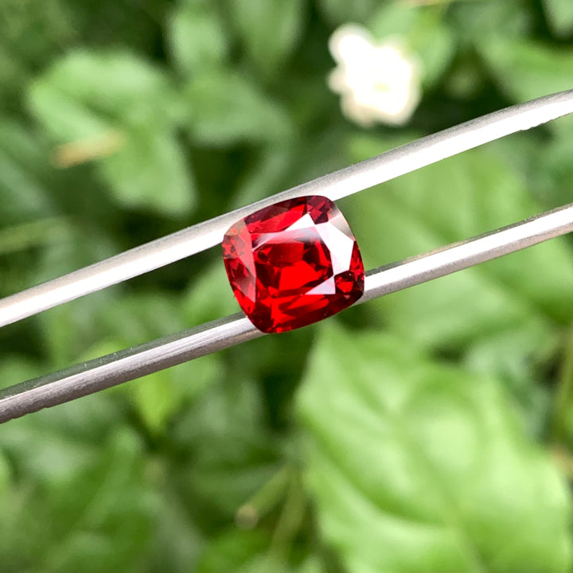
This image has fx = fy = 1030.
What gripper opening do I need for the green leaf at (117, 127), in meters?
0.026 meters

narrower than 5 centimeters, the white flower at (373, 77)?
yes

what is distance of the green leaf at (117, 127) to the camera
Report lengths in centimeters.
19.9 centimeters

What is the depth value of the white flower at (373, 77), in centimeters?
18.9 centimeters

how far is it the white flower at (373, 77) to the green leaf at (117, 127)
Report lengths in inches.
2.0 inches

